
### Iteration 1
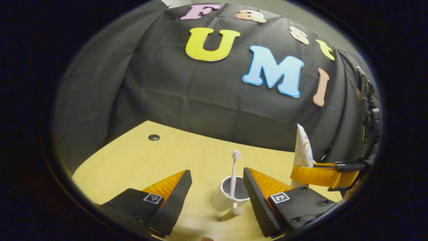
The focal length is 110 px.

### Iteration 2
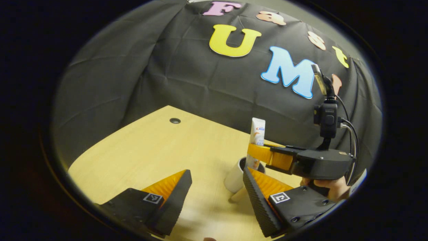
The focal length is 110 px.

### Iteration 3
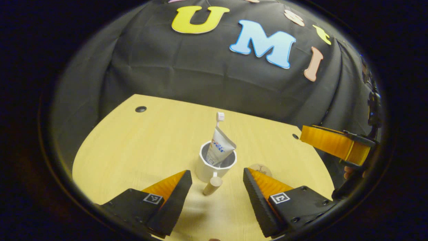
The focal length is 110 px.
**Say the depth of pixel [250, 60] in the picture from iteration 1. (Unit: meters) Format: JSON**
{"estimate_m": 0.563}

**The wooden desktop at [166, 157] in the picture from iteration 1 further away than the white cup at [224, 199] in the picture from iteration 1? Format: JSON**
{"estimate": true}

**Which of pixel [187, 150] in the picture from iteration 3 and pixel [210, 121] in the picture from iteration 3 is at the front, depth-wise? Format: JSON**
{"estimate": "pixel [187, 150] in the picture from iteration 3"}

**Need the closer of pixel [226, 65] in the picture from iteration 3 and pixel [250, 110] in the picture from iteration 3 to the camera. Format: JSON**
{"estimate": "pixel [226, 65] in the picture from iteration 3"}

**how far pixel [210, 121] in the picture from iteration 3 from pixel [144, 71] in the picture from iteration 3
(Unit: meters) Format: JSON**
{"estimate_m": 0.570}

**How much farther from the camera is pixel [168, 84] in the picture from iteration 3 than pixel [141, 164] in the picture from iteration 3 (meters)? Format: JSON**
{"estimate_m": 0.370}

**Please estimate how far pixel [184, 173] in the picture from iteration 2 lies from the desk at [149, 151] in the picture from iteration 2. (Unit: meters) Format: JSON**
{"estimate_m": 0.286}

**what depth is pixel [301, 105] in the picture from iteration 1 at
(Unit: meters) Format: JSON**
{"estimate_m": 0.579}

